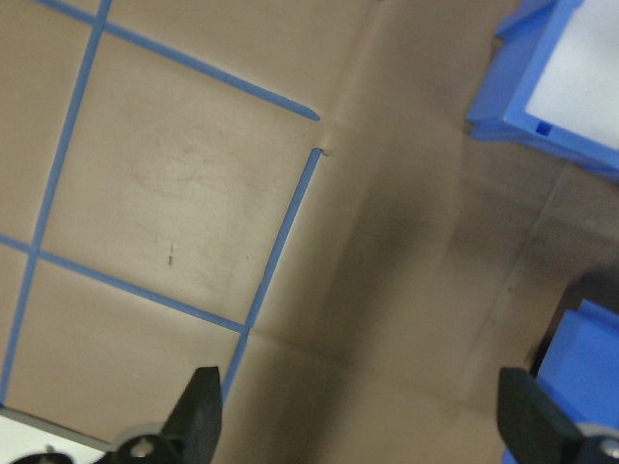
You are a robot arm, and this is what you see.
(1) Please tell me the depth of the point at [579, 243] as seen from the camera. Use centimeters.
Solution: 46.4 centimeters or so.
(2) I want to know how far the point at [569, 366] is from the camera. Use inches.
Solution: Looks like 15.8 inches.
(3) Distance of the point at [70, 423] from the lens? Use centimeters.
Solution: It's about 52.2 centimeters away.
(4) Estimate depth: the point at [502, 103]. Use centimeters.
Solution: It's about 33.4 centimeters away.
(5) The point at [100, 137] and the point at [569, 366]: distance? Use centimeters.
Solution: ~49.7 centimeters
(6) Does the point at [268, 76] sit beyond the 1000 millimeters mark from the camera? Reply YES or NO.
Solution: NO
